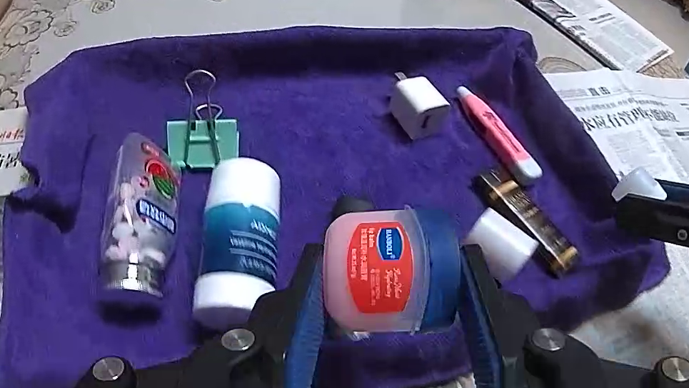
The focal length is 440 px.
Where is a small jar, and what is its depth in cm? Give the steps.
Position in the image: (380, 266)
Endpoints: (323, 267), (461, 267)
Apparent span = 461 - 323 = 138 px
True span ≈ 3.4 cm
Distance = focal length * true span / apparent span = 440 * 3.4 / 138 = 10.8 cm
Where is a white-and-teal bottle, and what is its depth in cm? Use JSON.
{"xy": [240, 234], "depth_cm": 17.2}
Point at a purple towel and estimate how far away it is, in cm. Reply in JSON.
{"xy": [312, 91], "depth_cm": 29.1}
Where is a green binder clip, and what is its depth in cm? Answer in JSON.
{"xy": [204, 133], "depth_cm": 22.7}
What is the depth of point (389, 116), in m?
0.289
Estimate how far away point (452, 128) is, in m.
0.294
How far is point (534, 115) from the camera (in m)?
0.305
